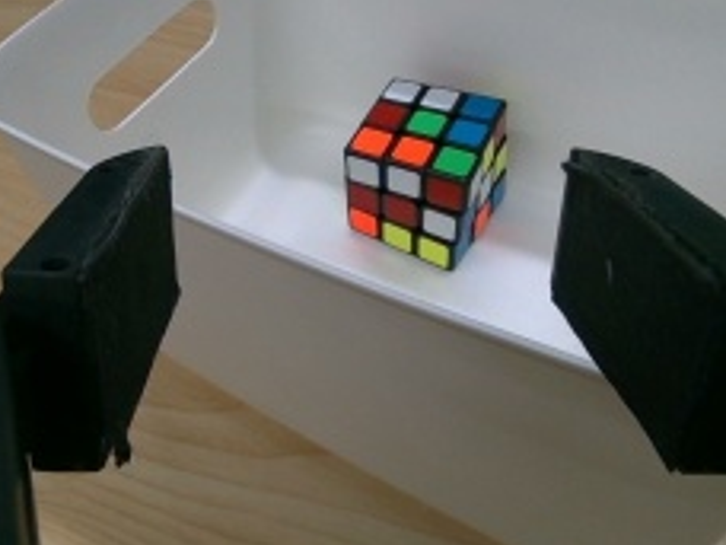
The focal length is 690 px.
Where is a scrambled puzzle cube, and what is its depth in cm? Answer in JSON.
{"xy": [428, 151], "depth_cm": 29.2}
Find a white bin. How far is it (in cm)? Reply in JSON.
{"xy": [711, 39], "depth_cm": 25.2}
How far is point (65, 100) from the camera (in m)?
0.27
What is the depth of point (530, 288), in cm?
30.5
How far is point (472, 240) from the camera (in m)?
0.32
